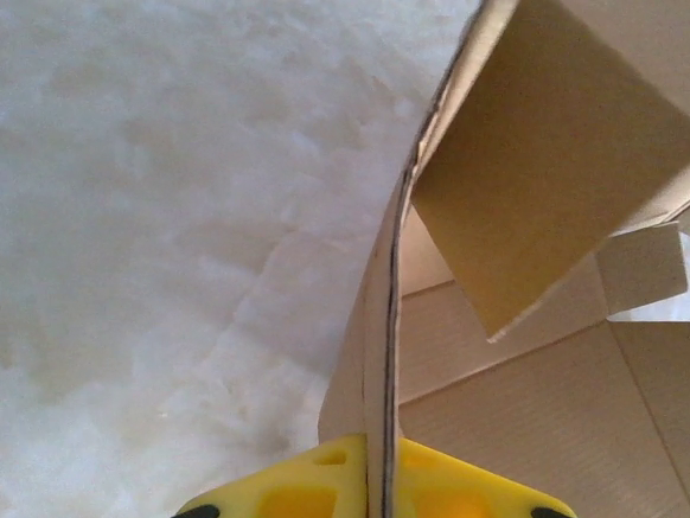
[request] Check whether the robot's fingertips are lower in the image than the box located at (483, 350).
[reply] yes
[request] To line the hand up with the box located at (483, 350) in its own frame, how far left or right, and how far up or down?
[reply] right 5.7 centimeters, then down 6.6 centimeters
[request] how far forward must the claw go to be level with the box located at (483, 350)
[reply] about 14.0 centimeters
